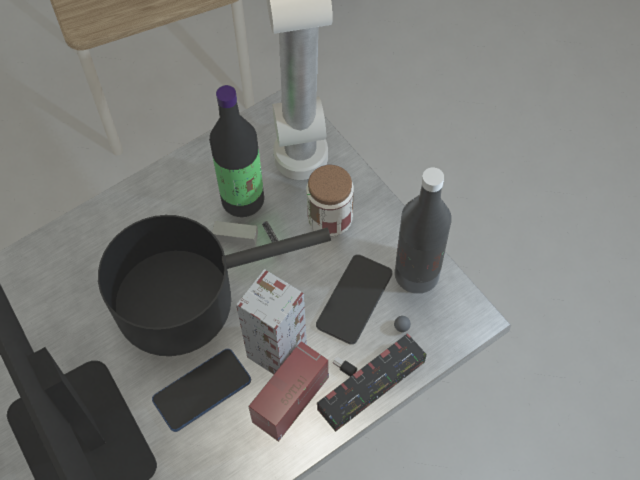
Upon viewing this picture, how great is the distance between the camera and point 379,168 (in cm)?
256.4

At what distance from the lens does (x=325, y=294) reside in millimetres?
1602

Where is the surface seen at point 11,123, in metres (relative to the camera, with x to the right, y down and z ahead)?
(-0.847, -0.320, 2.650)

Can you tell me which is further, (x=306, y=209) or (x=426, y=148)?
(x=426, y=148)

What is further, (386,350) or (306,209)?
(306,209)

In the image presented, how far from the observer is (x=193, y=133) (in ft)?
8.615

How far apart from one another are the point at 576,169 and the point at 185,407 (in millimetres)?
1449

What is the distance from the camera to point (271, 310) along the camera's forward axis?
1.367 meters

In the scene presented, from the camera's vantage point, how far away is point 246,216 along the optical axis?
167.4 cm

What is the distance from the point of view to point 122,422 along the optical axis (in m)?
1.489

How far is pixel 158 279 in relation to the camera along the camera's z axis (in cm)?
161.4

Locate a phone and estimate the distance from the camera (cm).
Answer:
(354, 299), 158.7 cm

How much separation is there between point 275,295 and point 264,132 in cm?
47.3

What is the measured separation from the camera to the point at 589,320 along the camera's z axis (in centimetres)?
234.5

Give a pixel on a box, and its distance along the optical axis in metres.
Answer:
(371, 382), 1.488 metres

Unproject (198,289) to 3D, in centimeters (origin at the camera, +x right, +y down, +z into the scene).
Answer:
(-20.2, 8.2, 160.4)

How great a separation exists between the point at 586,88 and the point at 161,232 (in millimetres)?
1541

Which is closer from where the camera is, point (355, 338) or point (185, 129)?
point (355, 338)

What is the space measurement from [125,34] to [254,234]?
2.695ft
